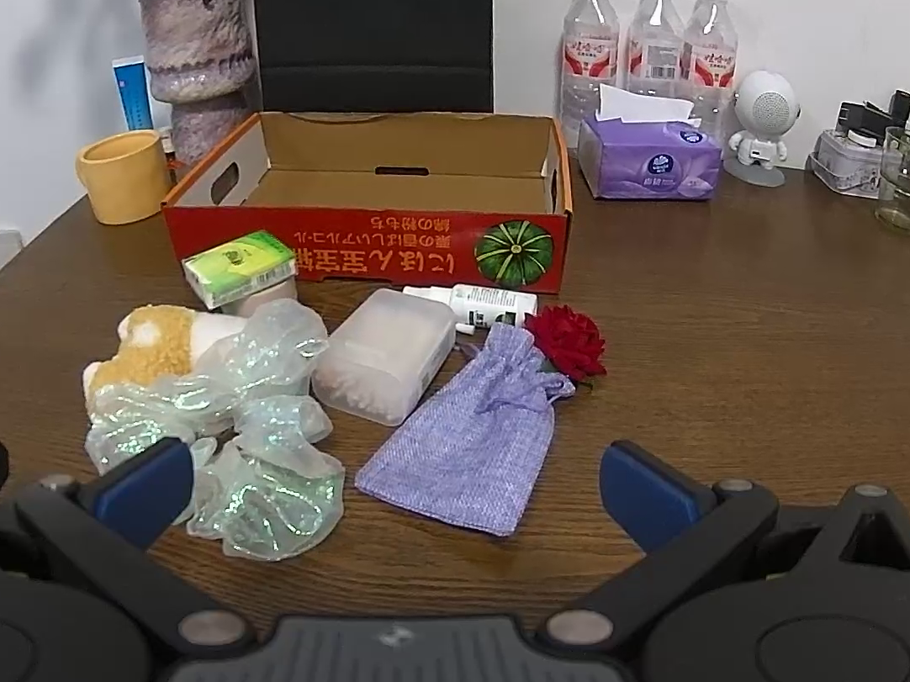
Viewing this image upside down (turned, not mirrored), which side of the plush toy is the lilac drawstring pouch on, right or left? left
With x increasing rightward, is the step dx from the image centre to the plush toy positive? no
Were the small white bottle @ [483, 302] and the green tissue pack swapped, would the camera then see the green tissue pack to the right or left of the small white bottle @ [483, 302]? right
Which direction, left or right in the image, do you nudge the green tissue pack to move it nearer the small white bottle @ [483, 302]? right
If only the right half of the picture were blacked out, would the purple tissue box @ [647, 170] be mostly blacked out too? yes
